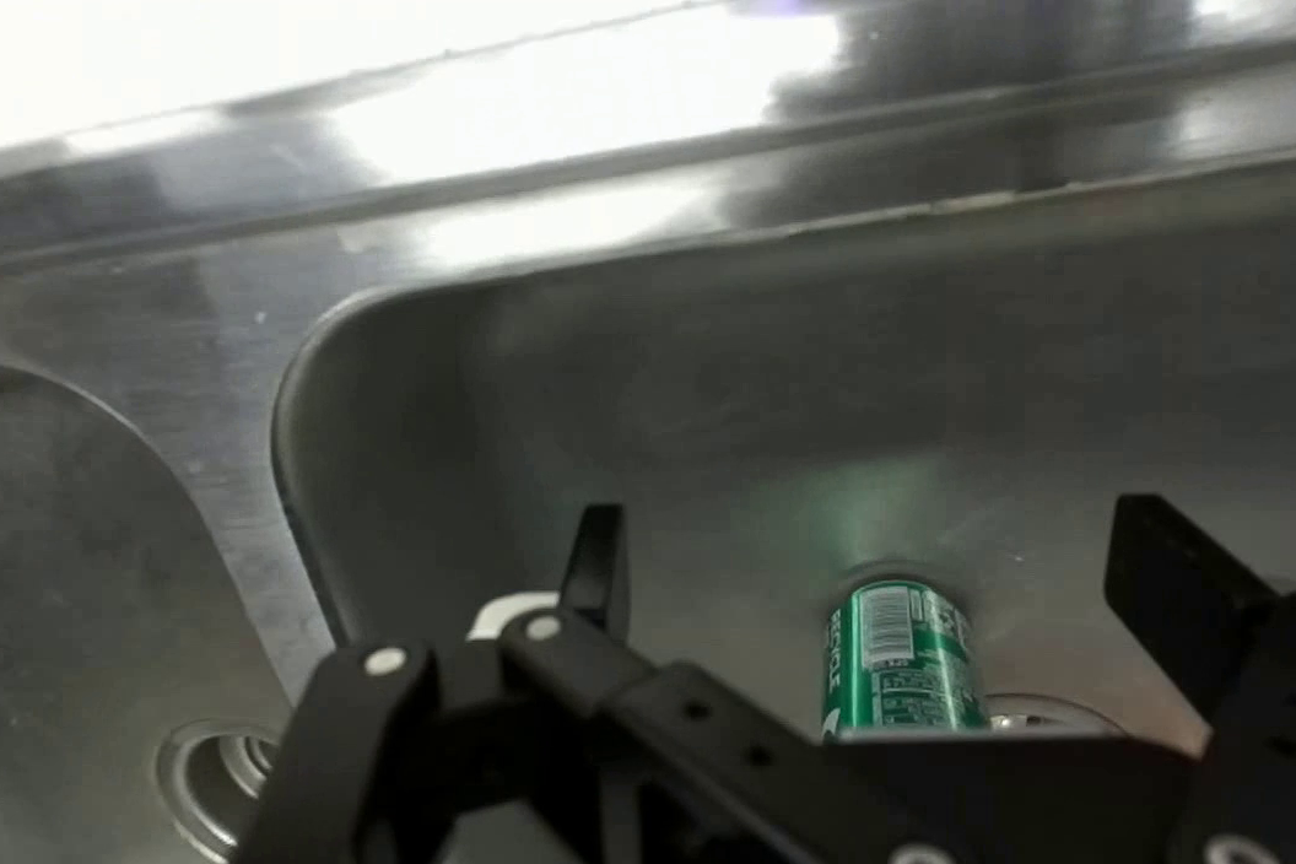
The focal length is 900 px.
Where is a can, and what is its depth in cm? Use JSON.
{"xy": [903, 657], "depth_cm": 29.1}
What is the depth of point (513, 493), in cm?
30.8
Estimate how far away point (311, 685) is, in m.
0.104
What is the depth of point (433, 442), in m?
0.265
